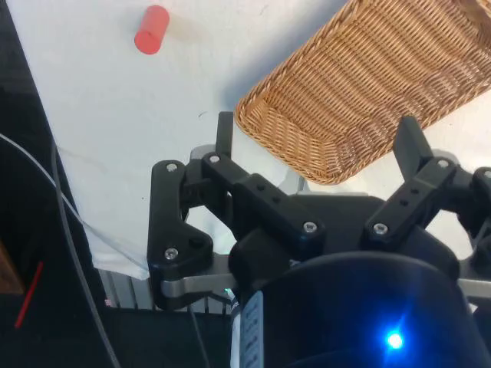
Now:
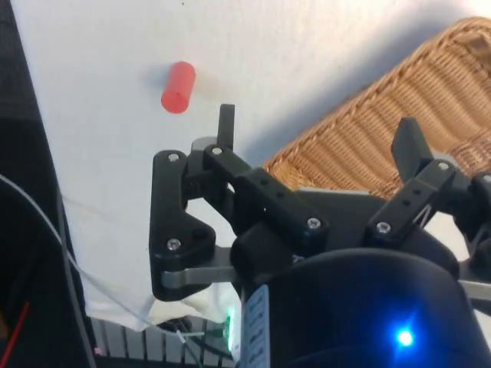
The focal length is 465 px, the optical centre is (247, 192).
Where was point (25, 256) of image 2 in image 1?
[37, 219]
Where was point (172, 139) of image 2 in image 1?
[154, 86]
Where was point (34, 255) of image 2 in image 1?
[45, 218]
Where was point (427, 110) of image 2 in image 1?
[395, 40]
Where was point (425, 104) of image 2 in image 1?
[392, 35]
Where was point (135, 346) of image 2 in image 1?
[142, 297]
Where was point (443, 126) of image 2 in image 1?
[412, 56]
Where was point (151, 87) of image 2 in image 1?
[129, 32]
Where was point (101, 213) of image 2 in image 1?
[96, 164]
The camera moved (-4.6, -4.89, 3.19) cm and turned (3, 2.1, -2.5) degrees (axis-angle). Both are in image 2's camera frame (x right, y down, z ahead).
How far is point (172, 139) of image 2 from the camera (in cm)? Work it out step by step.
In image 1: (154, 86)
Lens distortion: small
Corrected for the turn = (154, 86) rotated by (-3, -2.1, 2.5) degrees = (141, 106)
Shift in y = 106 − 139 = -33 px
Pixels from centre = 106 − 192 = -86 px
Depth = (focal length × move down − pixels from centre × move ahead) ÷ shift = (465 × (-4.89) − (-86) × 3.19) ÷ (-33) = (-2273.85 − (-274.34)) ÷ (-33) = -1999.51 ÷ (-33) = 60.6 cm
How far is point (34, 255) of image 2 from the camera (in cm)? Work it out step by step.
In image 1: (45, 218)
Lens distortion: small
Corrected for the turn = (45, 218) rotated by (-3, -2.1, 2.5) degrees = (22, 234)
Shift in y = 234 − 255 = -21 px
Pixels from centre = 234 − 192 = 42 px
Depth = (focal length × move down − pixels from centre × move ahead) ÷ shift = (465 × (-4.89) − 42 × 3.19) ÷ (-21) = (-2273.85 − 133.98) ÷ (-21) = -2407.83 ÷ (-21) = 114.7 cm
